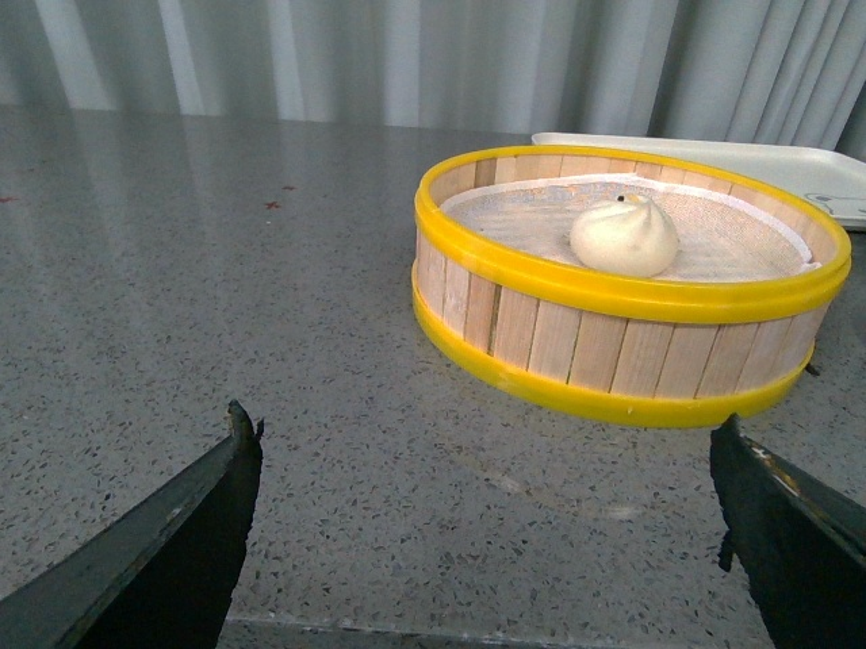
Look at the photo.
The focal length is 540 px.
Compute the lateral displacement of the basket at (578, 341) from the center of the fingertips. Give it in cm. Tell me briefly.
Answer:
4.9 cm to the right, more or less.
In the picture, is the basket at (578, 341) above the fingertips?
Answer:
Yes.
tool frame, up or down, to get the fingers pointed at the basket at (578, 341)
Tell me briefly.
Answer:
It's down.
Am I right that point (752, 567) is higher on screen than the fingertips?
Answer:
No.
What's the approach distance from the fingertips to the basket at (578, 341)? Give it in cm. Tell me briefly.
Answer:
10.6 cm from the fingertips.
